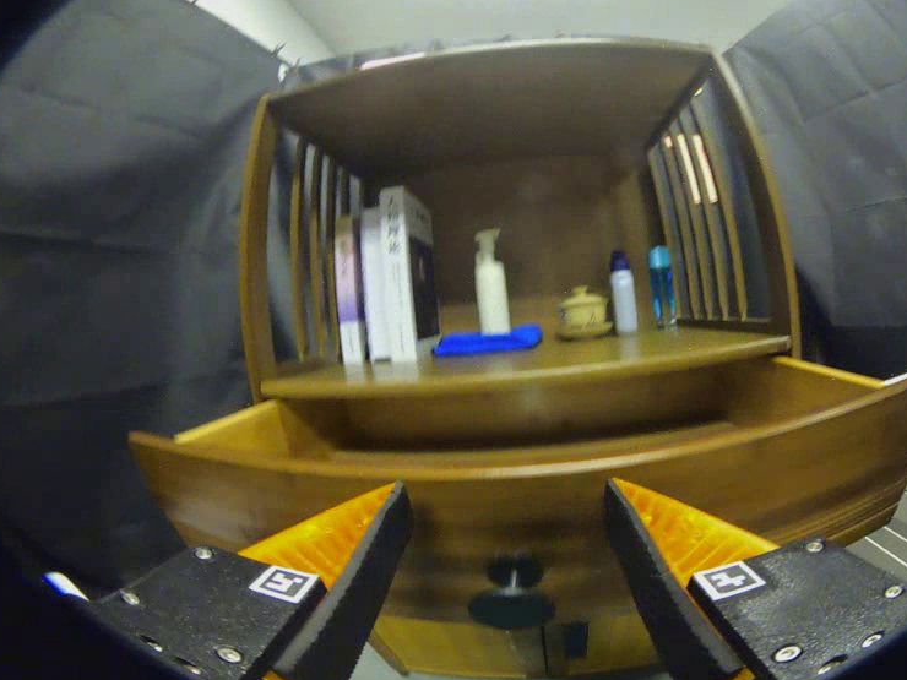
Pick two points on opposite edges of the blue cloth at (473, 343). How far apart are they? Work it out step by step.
Actual size: about 14.8 cm
Edges: (433, 348), (542, 335)
Size in the image = sqrt((542 - 433)^2 + (348 - 335)^2) = 110 px
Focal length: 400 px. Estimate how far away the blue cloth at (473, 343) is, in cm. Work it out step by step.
Distance from the camera = focal length * actual size / size in the image = 400 * 14.8 / 110 = 53.8 cm
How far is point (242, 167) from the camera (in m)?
0.993
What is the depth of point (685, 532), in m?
0.094
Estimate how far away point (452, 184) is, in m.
0.683
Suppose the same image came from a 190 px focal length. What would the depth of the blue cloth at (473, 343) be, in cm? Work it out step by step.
Distance from the camera = focal length * actual size / size in the image = 190 * 14.8 / 110 = 25.6 cm
